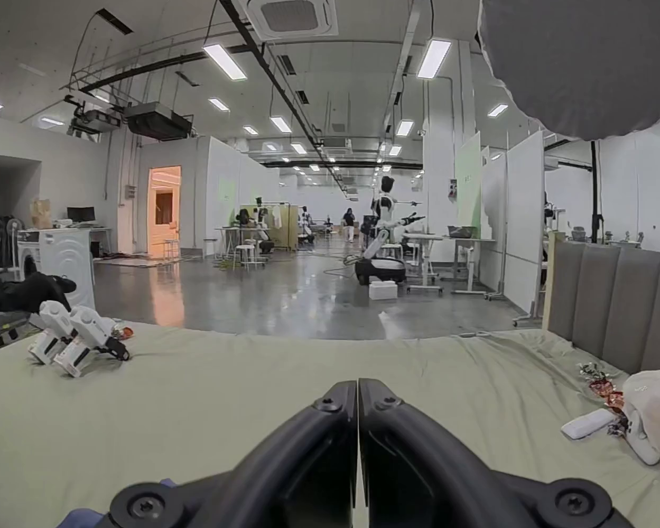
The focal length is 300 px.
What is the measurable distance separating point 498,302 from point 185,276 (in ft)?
15.70

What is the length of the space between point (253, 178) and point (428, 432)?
317.19 inches

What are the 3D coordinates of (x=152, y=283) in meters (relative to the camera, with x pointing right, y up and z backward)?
(-2.798, -0.324, -4.250)

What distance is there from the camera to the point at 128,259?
601.9cm

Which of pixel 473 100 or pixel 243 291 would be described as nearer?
pixel 243 291

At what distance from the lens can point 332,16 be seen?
2.64 meters

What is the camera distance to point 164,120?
5.74 m

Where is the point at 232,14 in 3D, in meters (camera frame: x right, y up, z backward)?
(-1.372, 3.168, -2.868)

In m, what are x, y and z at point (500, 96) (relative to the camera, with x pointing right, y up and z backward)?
(4.009, 4.027, -5.665)

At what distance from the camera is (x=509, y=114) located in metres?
6.10

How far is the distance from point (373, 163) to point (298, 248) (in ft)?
9.25

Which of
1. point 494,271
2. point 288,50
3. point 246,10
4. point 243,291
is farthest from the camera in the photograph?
point 288,50

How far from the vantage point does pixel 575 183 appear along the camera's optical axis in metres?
6.55

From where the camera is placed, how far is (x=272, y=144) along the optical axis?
776.6cm

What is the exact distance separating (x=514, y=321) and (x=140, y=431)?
2775mm

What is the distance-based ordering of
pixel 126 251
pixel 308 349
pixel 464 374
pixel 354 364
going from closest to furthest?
pixel 464 374, pixel 354 364, pixel 308 349, pixel 126 251

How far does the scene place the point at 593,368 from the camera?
1.911ft

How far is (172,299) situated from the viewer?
3.43m

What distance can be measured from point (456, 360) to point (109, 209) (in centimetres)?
809.3

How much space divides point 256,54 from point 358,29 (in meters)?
2.42

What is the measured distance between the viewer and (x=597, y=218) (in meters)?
1.01

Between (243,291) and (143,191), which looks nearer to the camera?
(243,291)

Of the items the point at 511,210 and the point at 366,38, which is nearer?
the point at 511,210
